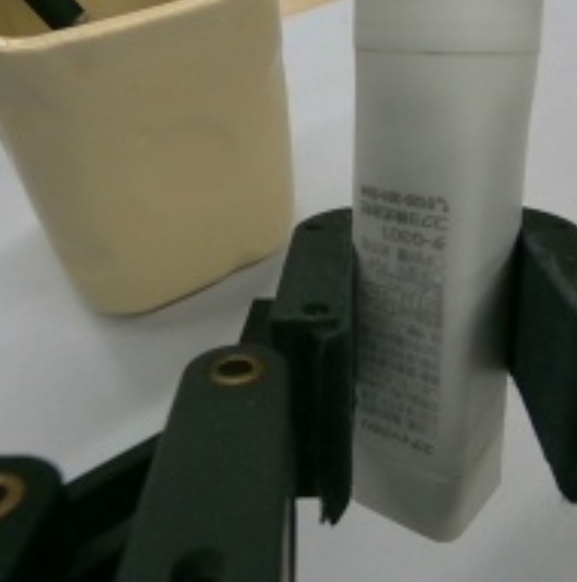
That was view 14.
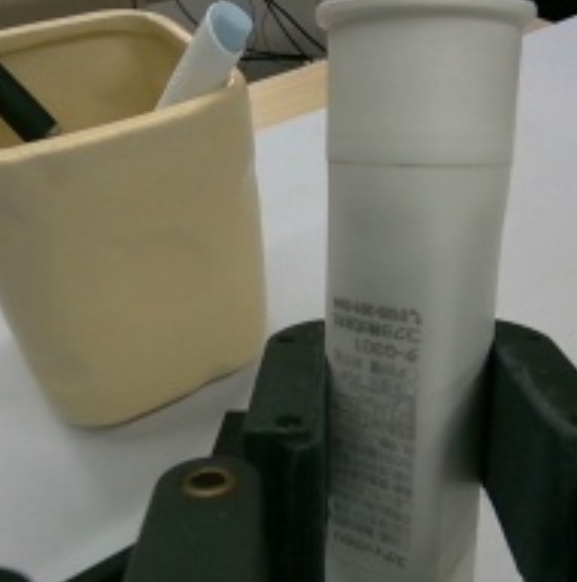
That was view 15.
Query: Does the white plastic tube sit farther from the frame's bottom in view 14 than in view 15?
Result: Yes.
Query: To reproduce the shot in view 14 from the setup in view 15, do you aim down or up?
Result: Down.
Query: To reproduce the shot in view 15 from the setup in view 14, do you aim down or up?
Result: Up.
